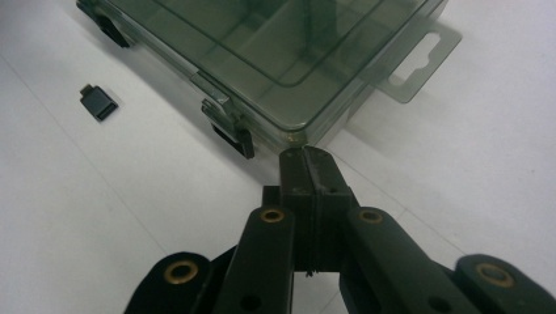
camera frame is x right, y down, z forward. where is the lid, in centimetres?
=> (0.4, -5.6, 14.7)
